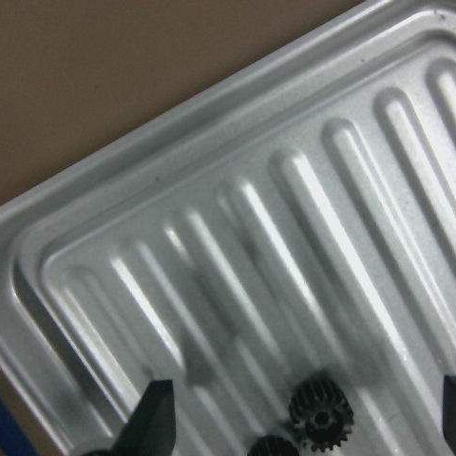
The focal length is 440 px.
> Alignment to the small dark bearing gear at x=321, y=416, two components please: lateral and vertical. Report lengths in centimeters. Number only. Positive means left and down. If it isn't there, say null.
[-0.6, +0.9]
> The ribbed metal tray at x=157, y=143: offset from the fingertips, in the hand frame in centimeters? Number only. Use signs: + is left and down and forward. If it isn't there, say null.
[+4.9, -8.7, -0.9]
